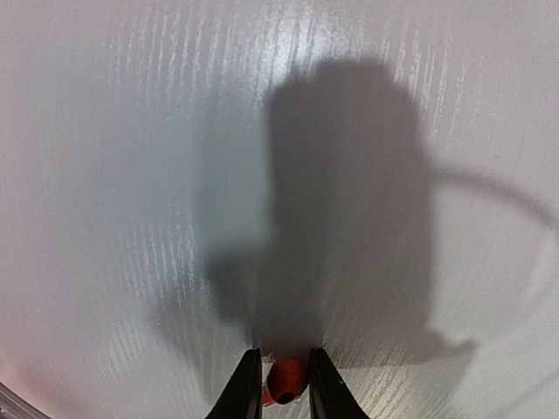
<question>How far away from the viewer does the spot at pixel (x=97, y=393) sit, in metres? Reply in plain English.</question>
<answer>0.131 m, roughly.</answer>
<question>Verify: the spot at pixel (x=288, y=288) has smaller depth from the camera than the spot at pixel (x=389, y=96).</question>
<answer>no</answer>
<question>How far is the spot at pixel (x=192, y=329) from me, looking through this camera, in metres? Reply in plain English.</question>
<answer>Roughly 0.096 m.</answer>
